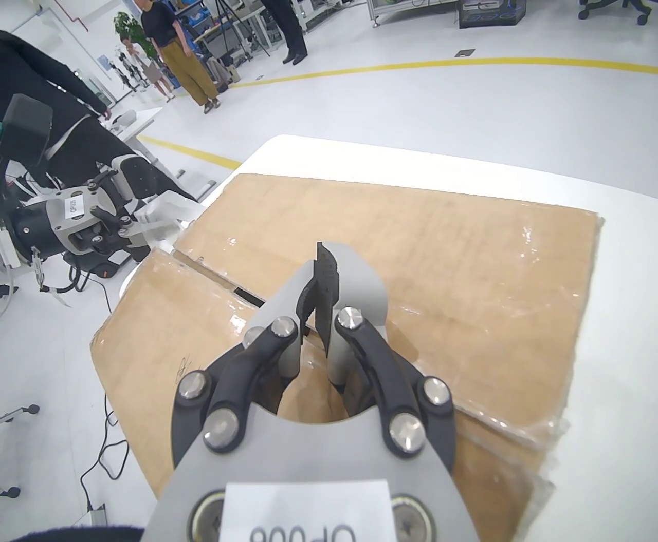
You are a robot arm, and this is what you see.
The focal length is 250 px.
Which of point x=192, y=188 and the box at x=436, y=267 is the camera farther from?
point x=192, y=188

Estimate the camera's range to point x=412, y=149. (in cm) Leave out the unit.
137.0

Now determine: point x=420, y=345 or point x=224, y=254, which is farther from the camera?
point x=224, y=254

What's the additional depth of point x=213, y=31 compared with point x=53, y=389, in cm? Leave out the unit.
193.3

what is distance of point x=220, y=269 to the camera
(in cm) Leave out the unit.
20.2

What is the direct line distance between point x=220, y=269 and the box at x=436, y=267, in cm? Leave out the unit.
16.0

